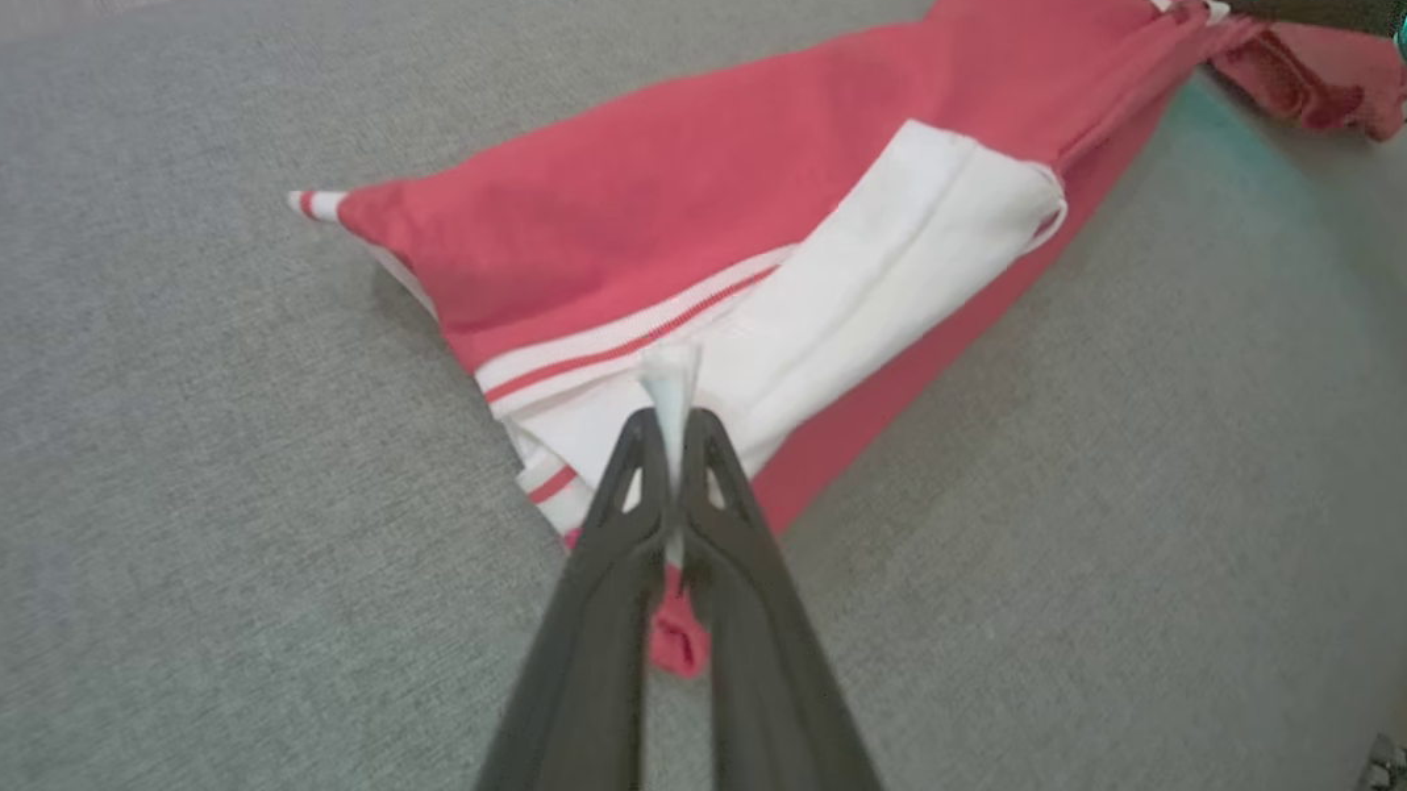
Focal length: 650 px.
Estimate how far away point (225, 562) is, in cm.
14.6
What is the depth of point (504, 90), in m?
0.230
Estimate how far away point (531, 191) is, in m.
0.168
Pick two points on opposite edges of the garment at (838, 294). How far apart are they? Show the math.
Physical size: about 12.2 cm
Opposite edges: (759, 62), (884, 427)
Size in the image = sqrt((884 - 759)^2 + (427 - 62)^2) = 386 px
